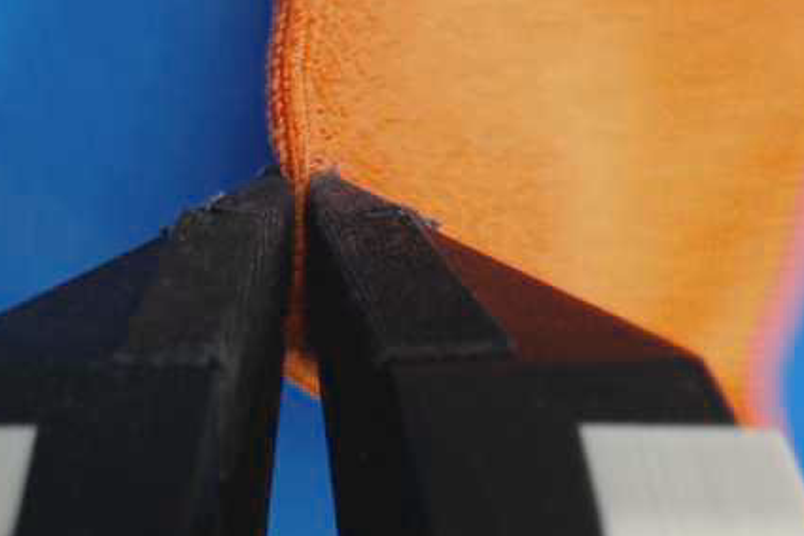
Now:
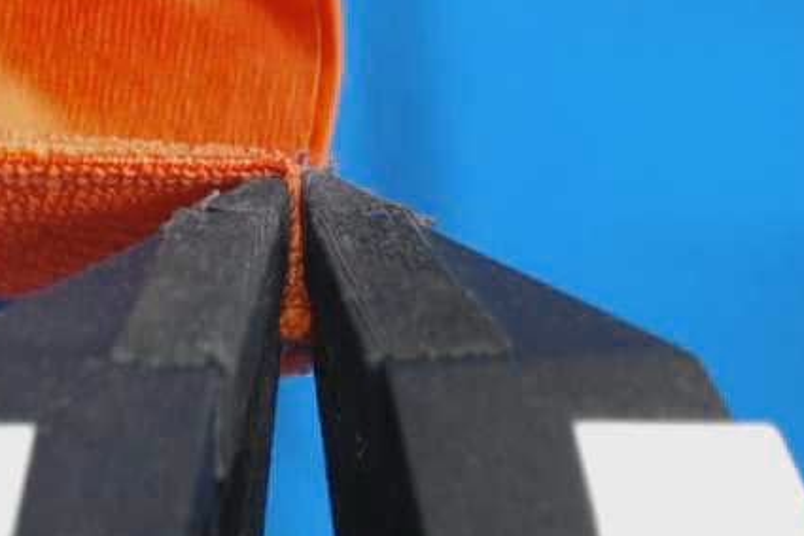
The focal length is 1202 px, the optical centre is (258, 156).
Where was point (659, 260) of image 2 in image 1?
out of view
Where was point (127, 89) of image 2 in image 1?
out of view
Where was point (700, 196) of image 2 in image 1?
out of view
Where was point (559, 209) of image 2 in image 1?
out of view
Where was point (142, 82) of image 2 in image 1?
out of view
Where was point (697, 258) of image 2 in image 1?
out of view
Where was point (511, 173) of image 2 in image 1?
out of view
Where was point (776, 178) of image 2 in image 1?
out of view
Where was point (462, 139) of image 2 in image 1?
out of view
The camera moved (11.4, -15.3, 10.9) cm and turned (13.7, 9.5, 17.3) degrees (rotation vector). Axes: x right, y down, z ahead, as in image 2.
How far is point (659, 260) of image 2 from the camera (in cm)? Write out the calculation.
Same point in image 1: out of view, so can't triangulate
Depth ≈ 23.5 cm
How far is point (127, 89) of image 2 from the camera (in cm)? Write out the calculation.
Same point in image 1: out of view, so can't triangulate
Depth ≈ 21.8 cm
